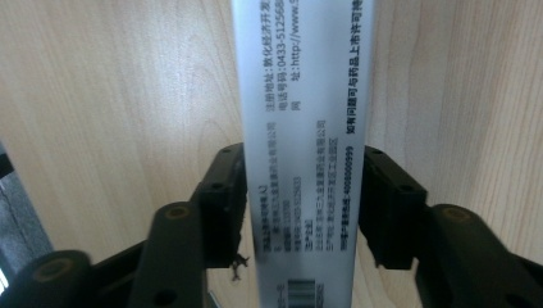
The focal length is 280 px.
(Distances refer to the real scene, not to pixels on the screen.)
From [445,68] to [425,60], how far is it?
12mm

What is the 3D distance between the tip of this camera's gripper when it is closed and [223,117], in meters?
0.07

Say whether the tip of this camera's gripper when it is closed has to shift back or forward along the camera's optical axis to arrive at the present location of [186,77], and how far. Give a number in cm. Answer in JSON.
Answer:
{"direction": "forward", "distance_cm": 3.8}

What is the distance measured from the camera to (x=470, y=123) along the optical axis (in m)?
0.16

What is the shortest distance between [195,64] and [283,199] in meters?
0.11

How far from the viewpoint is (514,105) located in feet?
0.51

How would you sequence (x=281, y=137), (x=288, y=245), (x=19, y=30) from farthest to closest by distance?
(x=19, y=30) → (x=288, y=245) → (x=281, y=137)

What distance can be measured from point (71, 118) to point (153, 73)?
58 millimetres

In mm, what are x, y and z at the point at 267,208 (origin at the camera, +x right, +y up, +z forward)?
(-1, -15, 78)

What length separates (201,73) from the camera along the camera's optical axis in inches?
5.90

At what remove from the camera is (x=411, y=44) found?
0.14 m

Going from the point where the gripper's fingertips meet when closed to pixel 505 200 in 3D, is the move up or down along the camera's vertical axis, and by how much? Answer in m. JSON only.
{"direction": "down", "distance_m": 0.024}

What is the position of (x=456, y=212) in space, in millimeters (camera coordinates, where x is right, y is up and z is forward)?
(46, -15, 69)

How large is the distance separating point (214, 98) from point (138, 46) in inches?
1.82

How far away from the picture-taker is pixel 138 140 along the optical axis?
165 mm

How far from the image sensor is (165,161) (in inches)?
6.68

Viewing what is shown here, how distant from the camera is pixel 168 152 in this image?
0.17 meters

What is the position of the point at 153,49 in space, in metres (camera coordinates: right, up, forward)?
(-0.062, 0.054, 0.145)

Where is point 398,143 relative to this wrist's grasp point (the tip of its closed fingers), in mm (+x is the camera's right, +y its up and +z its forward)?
(67, 13, 52)

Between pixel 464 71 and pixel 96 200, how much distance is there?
0.23m

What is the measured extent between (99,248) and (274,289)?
162 mm

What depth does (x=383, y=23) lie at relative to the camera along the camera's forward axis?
14.0cm

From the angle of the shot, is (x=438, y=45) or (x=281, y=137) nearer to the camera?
(x=281, y=137)

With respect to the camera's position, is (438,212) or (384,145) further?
(384,145)

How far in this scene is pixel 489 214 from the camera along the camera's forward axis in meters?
0.18

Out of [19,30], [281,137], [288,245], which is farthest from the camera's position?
[19,30]

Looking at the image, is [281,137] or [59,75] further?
[59,75]
